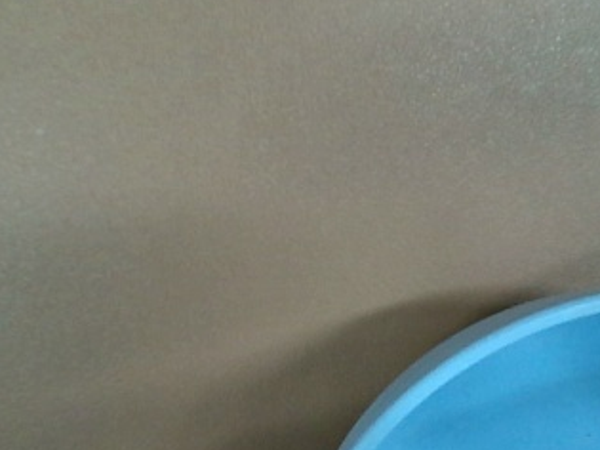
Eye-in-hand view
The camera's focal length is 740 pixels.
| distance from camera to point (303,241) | 17.0 centimetres. |
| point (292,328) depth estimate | 17.2 centimetres. |
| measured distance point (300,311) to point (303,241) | 1.6 centimetres. |
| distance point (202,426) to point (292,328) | 3.2 centimetres. |
